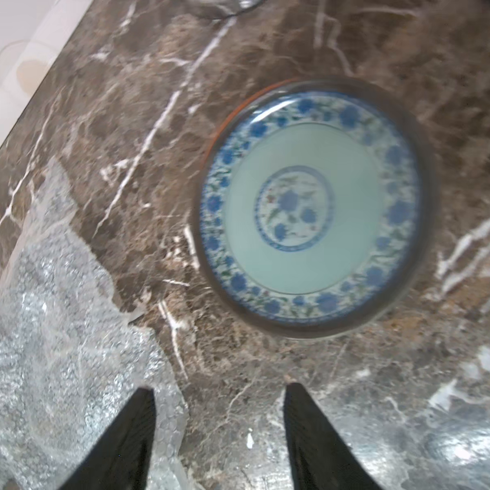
The along-axis distance from the fingertips to the dinner plates at (311,204) works out to 10.8 centimeters.
Before approaching the dinner plates at (311,204), the arm must first move 5.9 centimeters right and 2.9 centimeters up.
